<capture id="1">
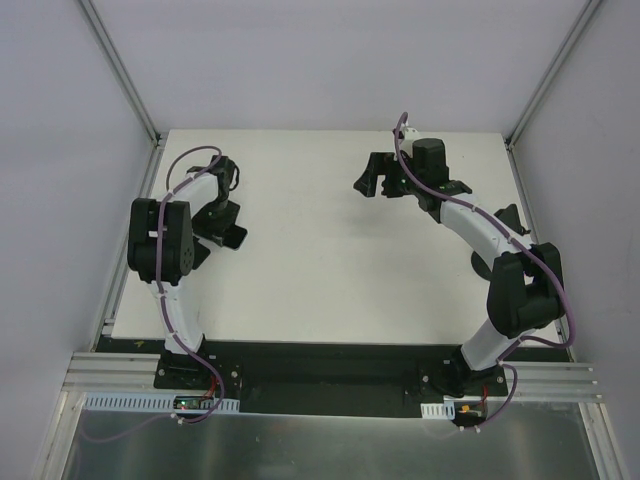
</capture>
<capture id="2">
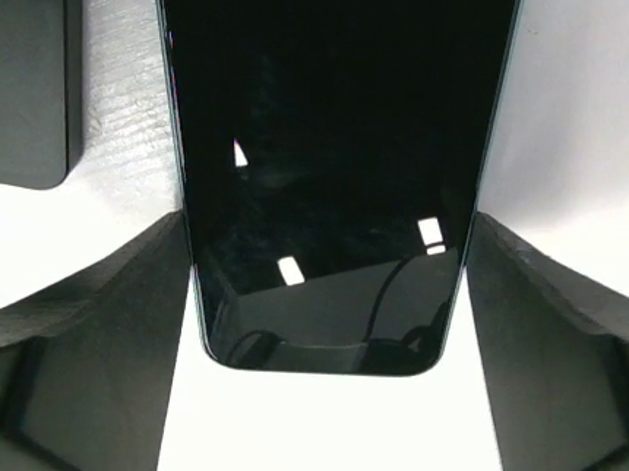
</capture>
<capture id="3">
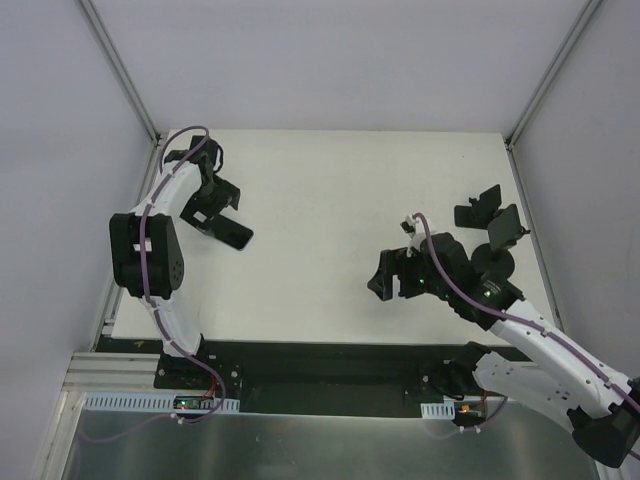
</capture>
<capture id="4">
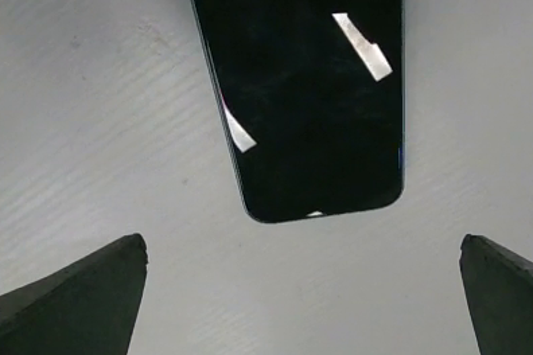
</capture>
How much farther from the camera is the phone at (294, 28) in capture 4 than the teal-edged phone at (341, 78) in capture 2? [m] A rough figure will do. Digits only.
0.06
